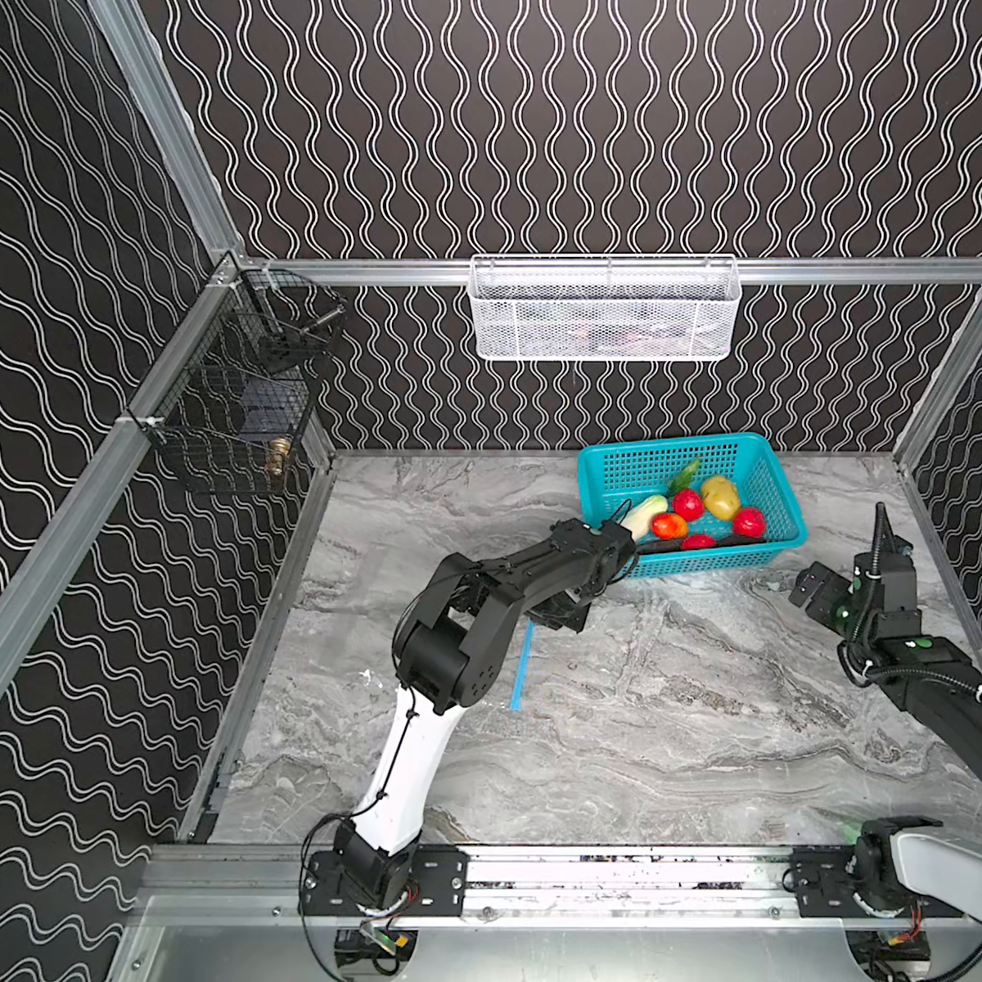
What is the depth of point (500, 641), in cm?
58.5
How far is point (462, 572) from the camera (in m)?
0.600
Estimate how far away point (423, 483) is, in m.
1.188
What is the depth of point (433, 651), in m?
0.588
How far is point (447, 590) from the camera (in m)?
0.596
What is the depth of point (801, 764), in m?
0.857
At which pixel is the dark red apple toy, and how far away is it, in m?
(689, 506), 1.083 m
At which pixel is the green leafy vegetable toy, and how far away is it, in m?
(682, 482), 1.116 m
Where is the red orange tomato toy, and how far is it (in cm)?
(666, 525), 104.9 cm
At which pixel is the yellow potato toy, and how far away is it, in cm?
(719, 497), 110.3 cm
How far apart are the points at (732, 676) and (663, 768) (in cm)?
18.0
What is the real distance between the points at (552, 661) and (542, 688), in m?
0.047
